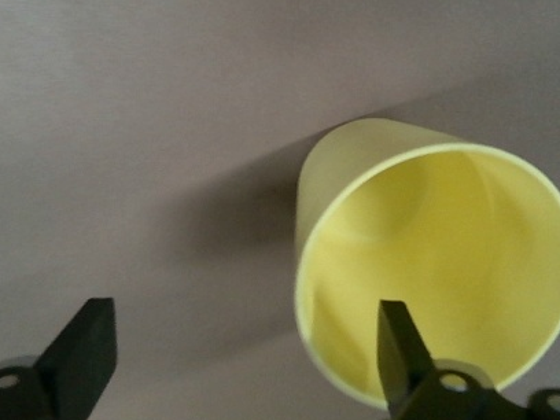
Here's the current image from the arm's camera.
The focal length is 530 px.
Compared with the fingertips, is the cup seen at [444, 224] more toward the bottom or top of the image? Top.
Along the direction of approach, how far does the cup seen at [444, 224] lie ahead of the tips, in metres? About 0.045 m.
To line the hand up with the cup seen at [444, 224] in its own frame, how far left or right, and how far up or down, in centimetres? Right: 7.5 cm, up: 2.5 cm.
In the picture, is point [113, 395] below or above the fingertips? Below.
